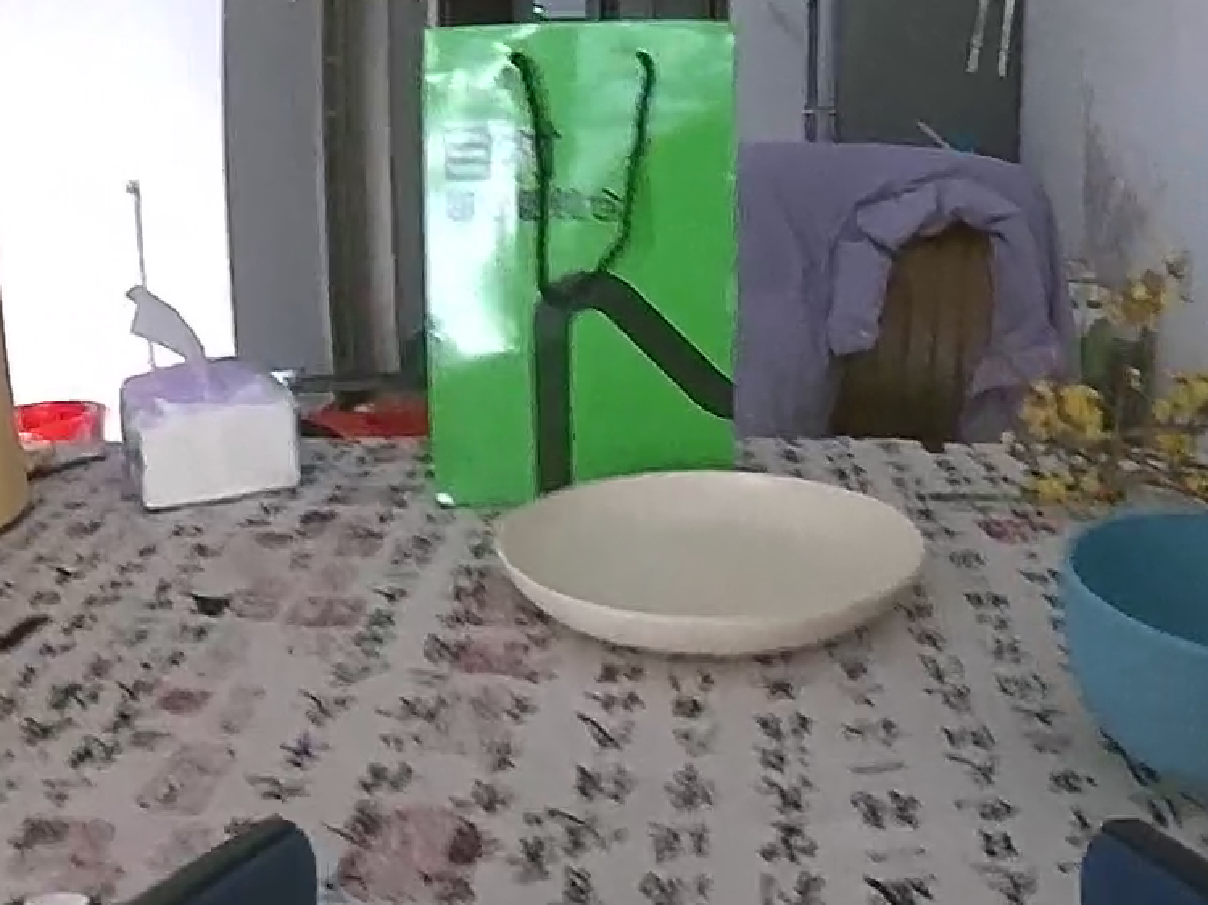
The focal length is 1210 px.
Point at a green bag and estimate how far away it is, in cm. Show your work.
Pixel: (583, 263)
Edge pixels: (428, 265), (735, 260)
Apparent span = sqrt((735 - 428)^2 + (265 - 260)^2) = 307 px
Physical span ≈ 18.0 cm
Depth = focal length * physical span / apparent span = 1210 * 18.0 / 307 = 70.9 cm
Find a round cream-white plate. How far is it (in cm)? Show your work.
Pixel: (664, 561)
Edge pixels: (501, 563), (922, 563)
Apparent span = 922 - 501 = 421 px
Physical span ≈ 20.7 cm
Depth = focal length * physical span / apparent span = 1210 * 20.7 / 421 = 59.5 cm
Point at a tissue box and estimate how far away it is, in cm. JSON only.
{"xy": [208, 430], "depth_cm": 71.4}
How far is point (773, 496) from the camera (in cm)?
67.8
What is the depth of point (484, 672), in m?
0.52
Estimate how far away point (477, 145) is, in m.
0.66
